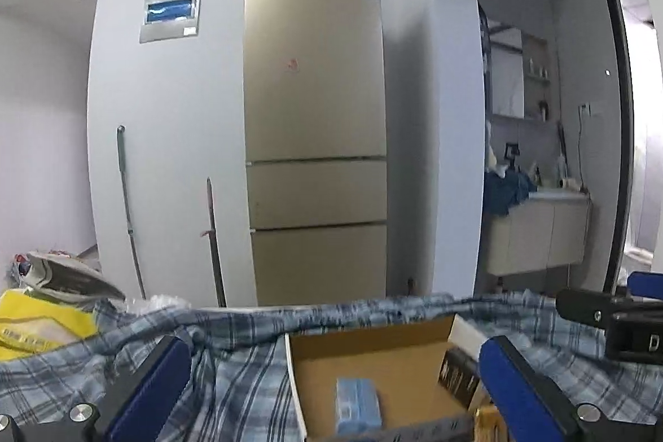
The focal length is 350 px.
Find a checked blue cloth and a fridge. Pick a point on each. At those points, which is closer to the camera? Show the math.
Checked blue cloth: at (234, 415), depth ≈ 31.9 cm
Fridge: at (312, 82), depth ≈ 116.5 cm
Compare the depths: 31.9 < 116.5
Closer: checked blue cloth
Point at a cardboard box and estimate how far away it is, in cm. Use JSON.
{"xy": [400, 357], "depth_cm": 43.7}
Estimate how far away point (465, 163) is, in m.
1.422
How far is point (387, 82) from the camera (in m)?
1.713
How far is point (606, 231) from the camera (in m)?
1.650
